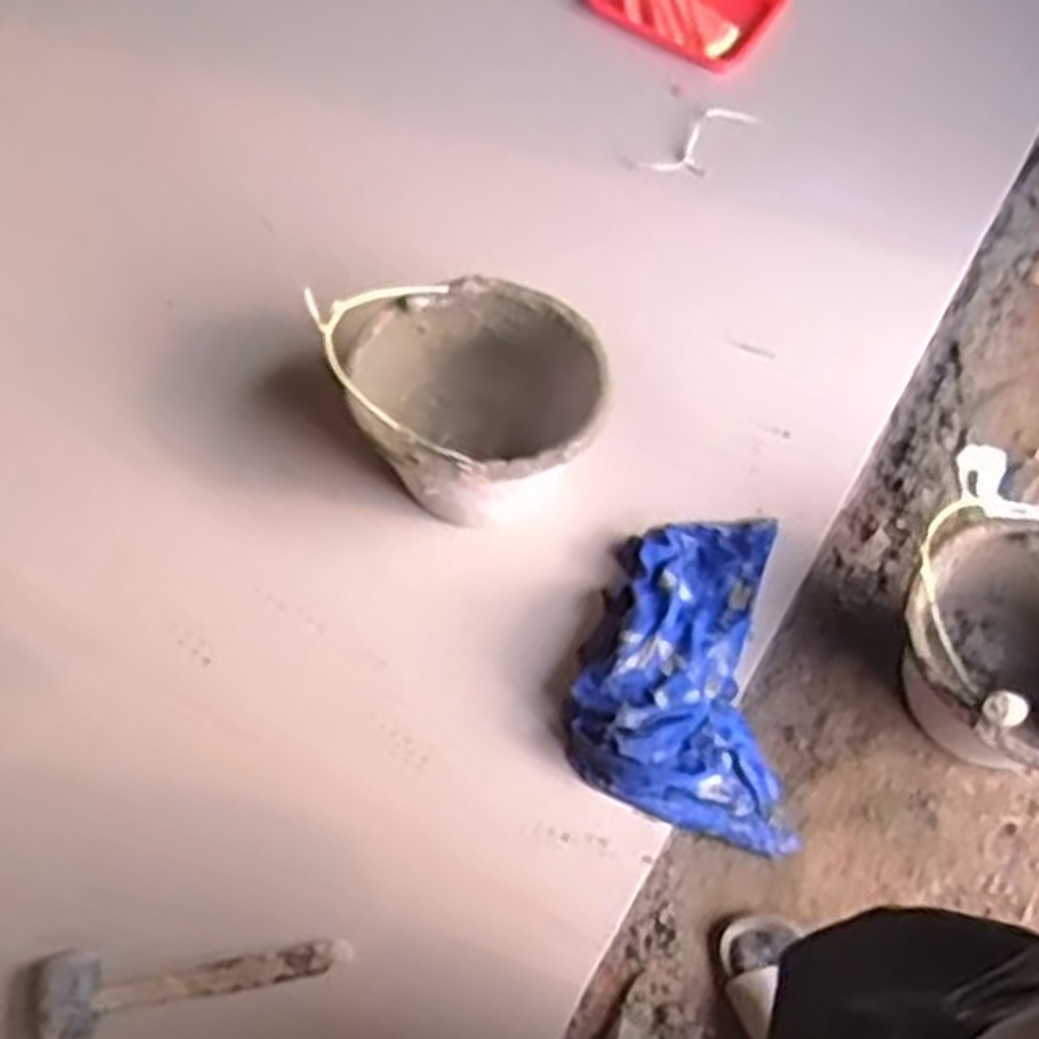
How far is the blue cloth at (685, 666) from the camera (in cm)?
136.9
